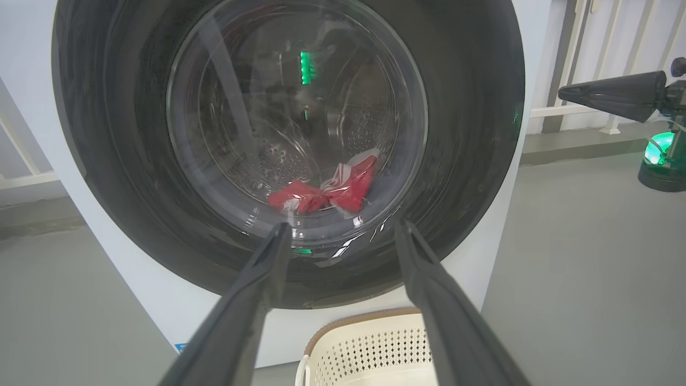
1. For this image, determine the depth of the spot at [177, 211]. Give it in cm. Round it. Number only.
33
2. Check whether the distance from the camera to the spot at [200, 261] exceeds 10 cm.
Yes.
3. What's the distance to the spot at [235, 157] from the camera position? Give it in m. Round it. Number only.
0.39
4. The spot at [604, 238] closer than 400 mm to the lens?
No.
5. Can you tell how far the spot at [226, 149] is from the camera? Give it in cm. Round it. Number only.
38
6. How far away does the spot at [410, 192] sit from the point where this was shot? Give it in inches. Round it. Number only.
14
